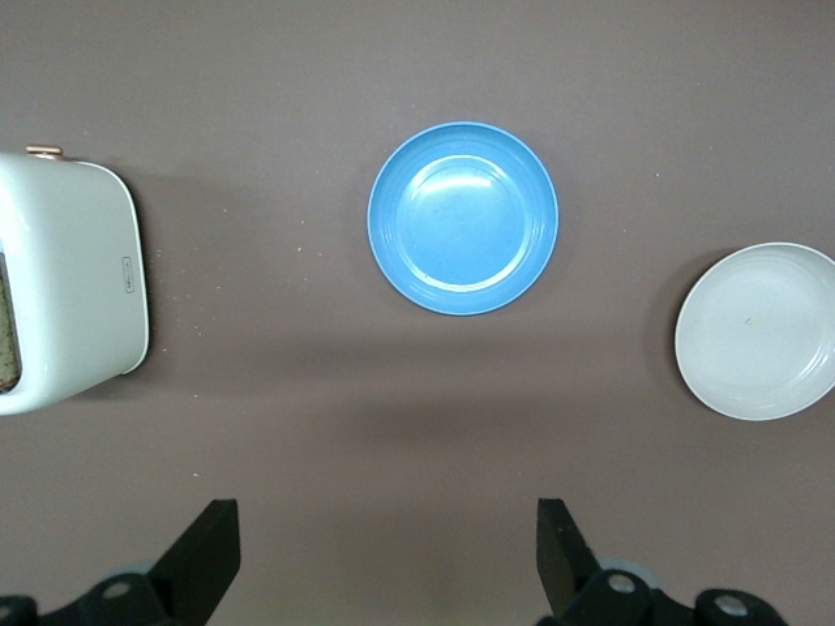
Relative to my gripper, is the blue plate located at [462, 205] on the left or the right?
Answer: right
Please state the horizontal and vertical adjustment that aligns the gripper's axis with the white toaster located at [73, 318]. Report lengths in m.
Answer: left by 0.298 m, up by 0.037 m
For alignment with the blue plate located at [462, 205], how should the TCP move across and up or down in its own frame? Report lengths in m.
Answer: right by 0.053 m, up by 0.149 m
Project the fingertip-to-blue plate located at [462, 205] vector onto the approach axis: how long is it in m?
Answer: 0.390 m
